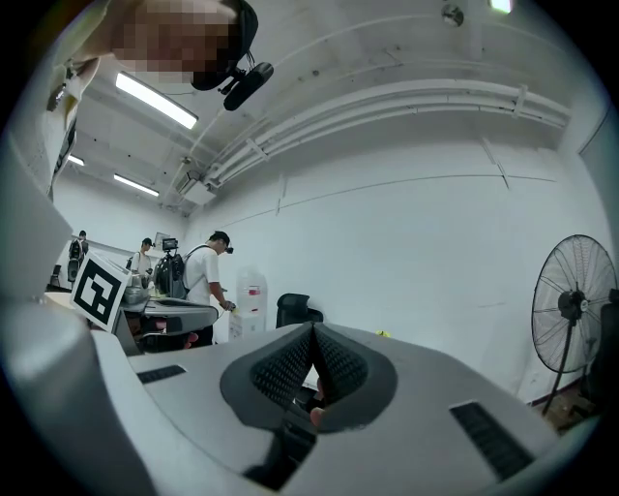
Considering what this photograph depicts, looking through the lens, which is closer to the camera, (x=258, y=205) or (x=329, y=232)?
(x=329, y=232)

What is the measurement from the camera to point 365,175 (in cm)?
157.9

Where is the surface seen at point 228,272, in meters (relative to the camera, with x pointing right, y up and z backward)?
(-1.425, -0.375, -2.360)

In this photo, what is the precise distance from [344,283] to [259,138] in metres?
2.12

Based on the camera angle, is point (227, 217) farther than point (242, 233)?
Yes

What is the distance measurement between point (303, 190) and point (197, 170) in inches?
107.94

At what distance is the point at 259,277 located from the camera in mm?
1843

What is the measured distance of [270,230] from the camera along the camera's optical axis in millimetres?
2084

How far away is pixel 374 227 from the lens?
54.22 inches

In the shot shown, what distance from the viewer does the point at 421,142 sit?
130.8 cm

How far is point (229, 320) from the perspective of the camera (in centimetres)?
162.5

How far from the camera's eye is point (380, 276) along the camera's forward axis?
123.6 centimetres

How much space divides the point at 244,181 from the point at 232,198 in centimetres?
45.6

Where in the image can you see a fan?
[571,305]

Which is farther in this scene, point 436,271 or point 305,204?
point 305,204

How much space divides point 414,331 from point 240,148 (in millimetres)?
3729

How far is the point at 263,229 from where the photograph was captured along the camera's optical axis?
7.116 feet

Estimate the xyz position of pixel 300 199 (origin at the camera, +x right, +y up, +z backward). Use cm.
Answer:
(-14.0, 72.0, -196.5)
